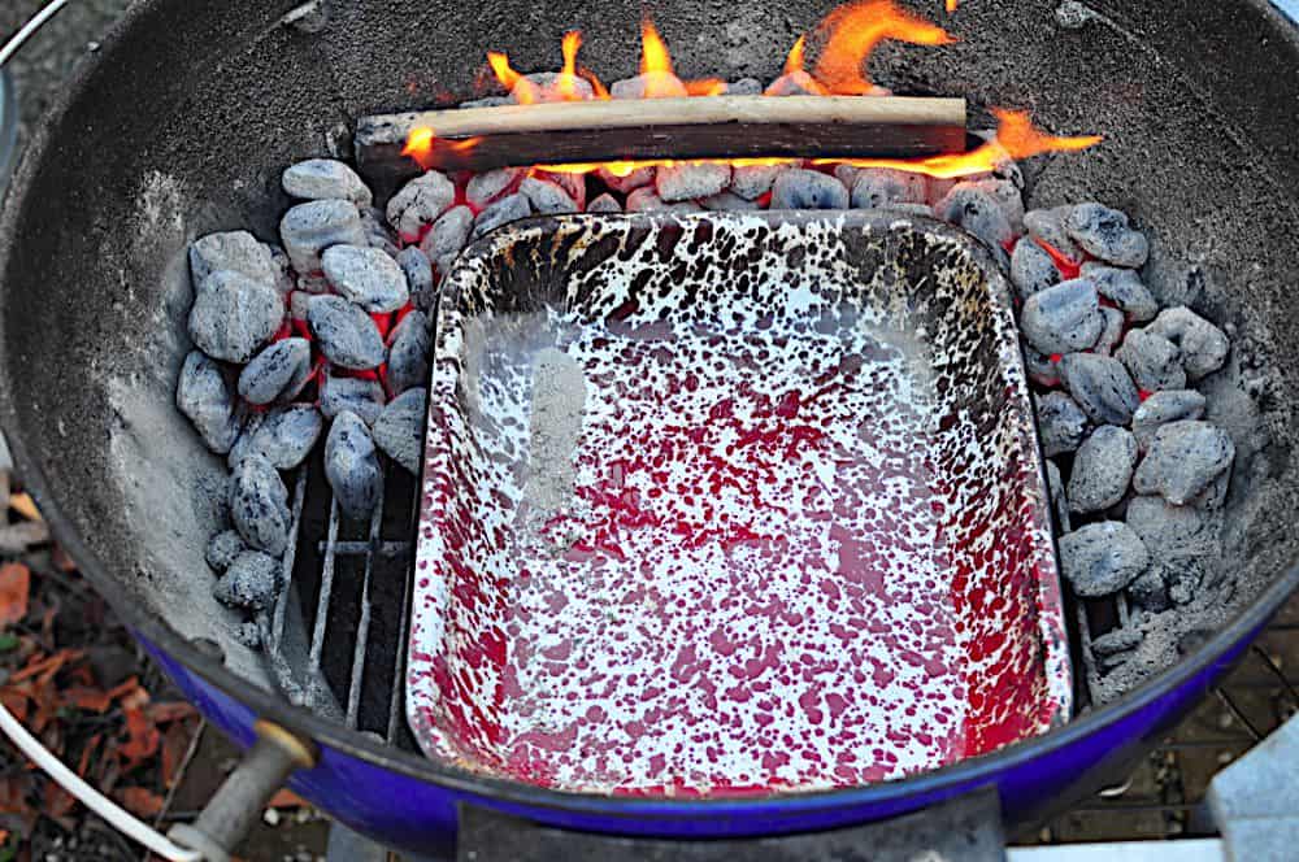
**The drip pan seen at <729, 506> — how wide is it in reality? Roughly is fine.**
0.25 m.

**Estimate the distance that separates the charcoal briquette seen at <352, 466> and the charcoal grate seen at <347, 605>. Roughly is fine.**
0.07 m.

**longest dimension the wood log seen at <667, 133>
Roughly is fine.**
0.27 m.

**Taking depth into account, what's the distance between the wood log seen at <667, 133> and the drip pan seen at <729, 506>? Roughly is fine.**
0.18 m.

